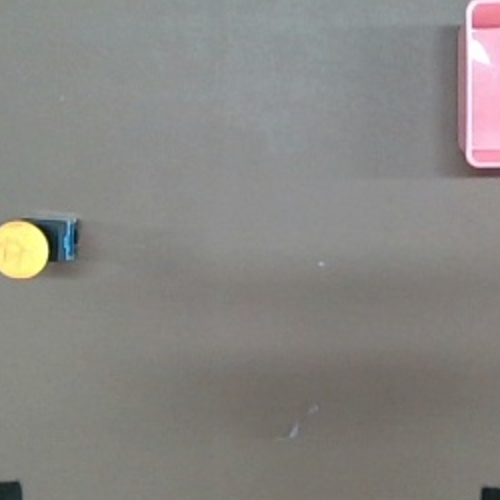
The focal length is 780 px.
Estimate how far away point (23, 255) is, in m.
0.511
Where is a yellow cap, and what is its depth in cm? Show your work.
Pixel: (19, 247)
Endpoints: (20, 221), (20, 279)
Size in pixels = 279 - 221 = 58 px
Actual size ≈ 3.8 cm
Distance from the camera = focal length * actual size / size in pixels = 780 * 3.8 / 58 = 51.1 cm
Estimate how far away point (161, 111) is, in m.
0.577
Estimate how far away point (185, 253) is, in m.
0.590
